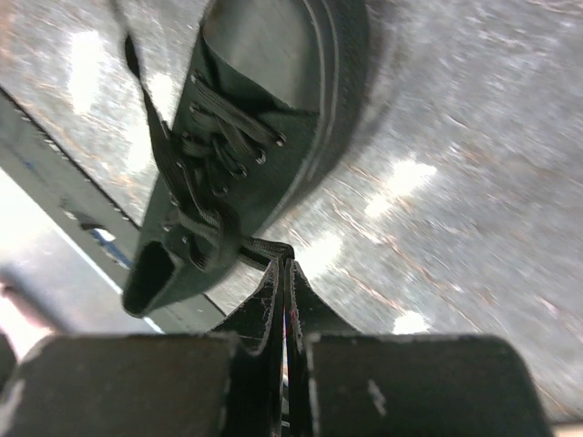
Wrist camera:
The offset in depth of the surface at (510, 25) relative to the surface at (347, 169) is -6 cm.
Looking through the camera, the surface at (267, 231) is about 26 cm away.
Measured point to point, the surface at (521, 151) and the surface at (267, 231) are 16 cm apart.
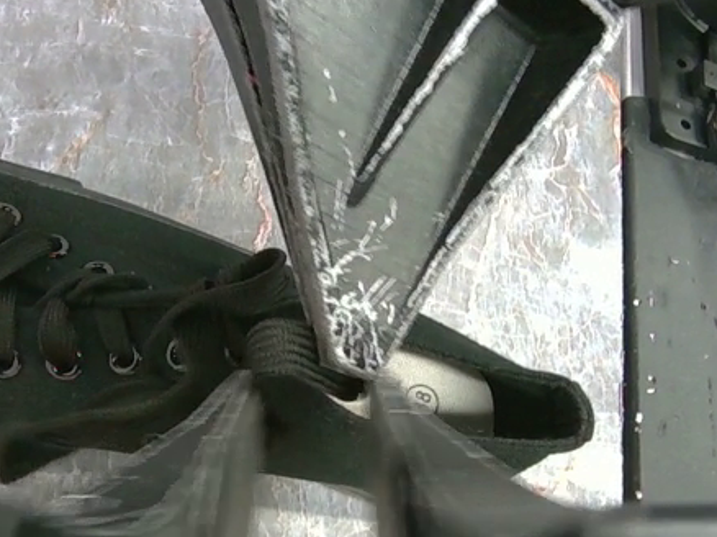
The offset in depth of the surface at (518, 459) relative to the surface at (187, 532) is 12 cm.
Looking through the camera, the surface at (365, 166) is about 11 cm away.
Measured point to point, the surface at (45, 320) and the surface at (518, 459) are 14 cm apart.
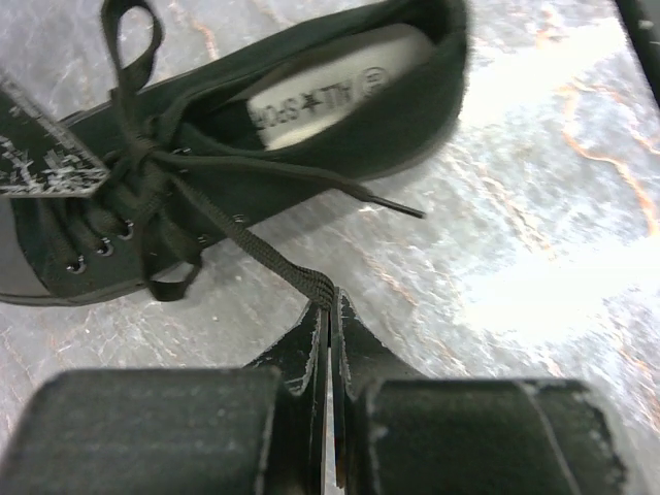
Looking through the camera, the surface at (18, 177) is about 13 cm away.
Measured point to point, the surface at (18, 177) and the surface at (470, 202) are 17 cm apart.
